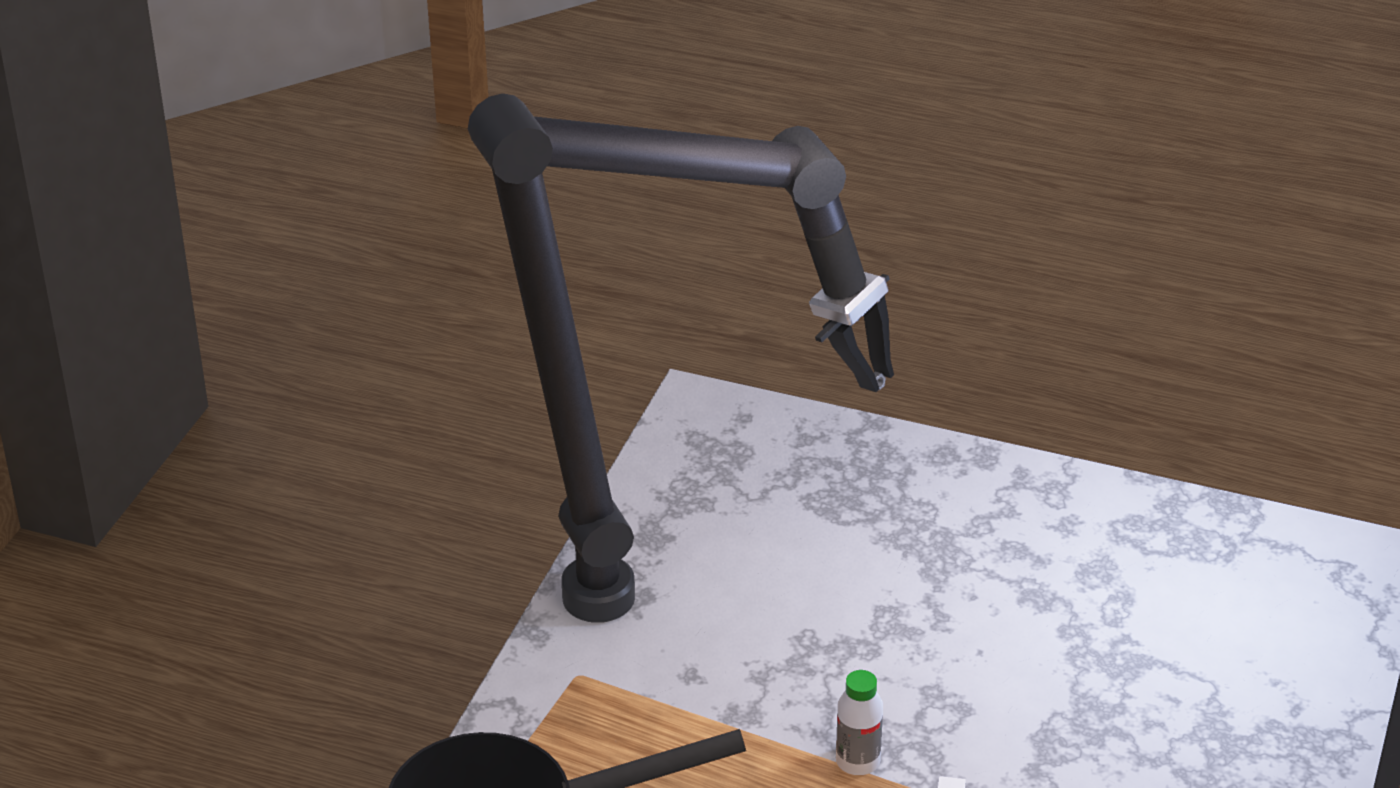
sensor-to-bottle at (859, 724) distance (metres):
2.61
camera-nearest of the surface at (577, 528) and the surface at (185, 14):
surface at (577, 528)
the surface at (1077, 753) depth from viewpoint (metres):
2.68
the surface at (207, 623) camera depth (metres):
3.87
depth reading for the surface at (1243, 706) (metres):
2.73
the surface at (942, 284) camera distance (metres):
4.49
